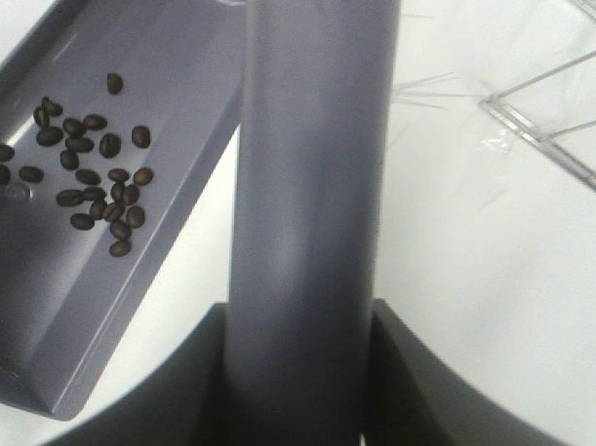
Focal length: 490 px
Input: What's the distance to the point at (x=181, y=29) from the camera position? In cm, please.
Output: about 24.2 cm
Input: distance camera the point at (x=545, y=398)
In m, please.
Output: about 0.276 m
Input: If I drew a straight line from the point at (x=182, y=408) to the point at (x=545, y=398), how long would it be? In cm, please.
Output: about 26.4 cm
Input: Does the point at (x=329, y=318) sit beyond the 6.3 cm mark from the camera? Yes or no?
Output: yes
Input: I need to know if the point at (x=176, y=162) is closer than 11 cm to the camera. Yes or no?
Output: no
